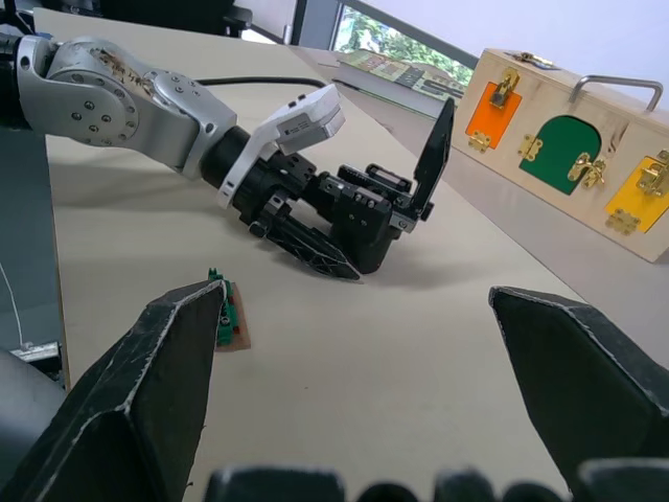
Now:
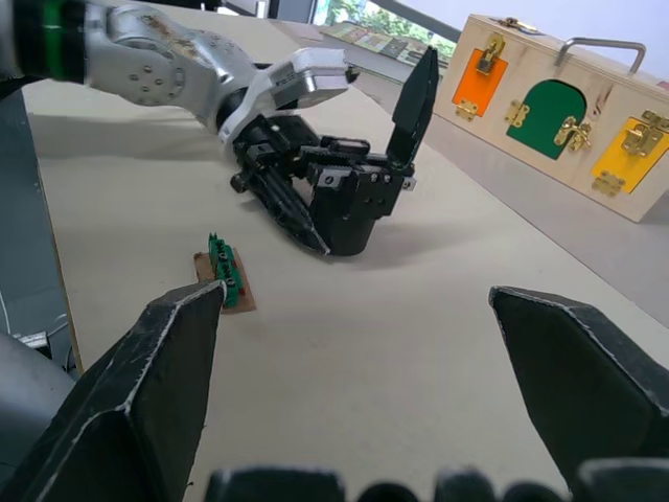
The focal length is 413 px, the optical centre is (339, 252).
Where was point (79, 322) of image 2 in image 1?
[74, 356]
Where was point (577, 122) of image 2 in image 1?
[591, 159]
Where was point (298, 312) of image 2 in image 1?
[292, 352]
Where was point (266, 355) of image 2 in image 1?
[256, 397]
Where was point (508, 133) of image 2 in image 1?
[521, 166]
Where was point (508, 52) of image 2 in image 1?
[522, 87]
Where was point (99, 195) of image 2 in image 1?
[106, 224]
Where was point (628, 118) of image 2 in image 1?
[644, 157]
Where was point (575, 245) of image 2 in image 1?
[585, 286]
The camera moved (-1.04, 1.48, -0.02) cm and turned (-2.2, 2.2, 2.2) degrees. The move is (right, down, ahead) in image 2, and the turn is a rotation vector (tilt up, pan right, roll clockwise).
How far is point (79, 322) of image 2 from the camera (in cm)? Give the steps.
In image 1: (74, 356)
Lens distortion: small
Without the rotation = (74, 356) rotated by (2.2, -2.2, -2.2) degrees = (58, 352)
Shift in y = 352 - 322 = 30 px
Pixels from centre = 352 - 252 = 100 px
Depth = (focal length * move down - pixels from centre * move ahead) / shift = (413 * 1.48 - 100 * (-0.02)) / 30 = (611.24 - (-2)) / 30 = 613.24 / 30 = 20.4 cm
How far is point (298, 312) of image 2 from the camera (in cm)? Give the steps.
In image 1: (292, 352)
Lens distortion: small
Without the rotation = (292, 352) rotated by (2.2, -2.2, -2.2) degrees = (280, 338)
Shift in y = 338 - 312 = 26 px
Pixels from centre = 338 - 252 = 86 px
Depth = (focal length * move down - pixels from centre * move ahead) / shift = (413 * 1.48 - 86 * (-0.02)) / 26 = (611.24 - (-1.72)) / 26 = 612.96 / 26 = 23.6 cm
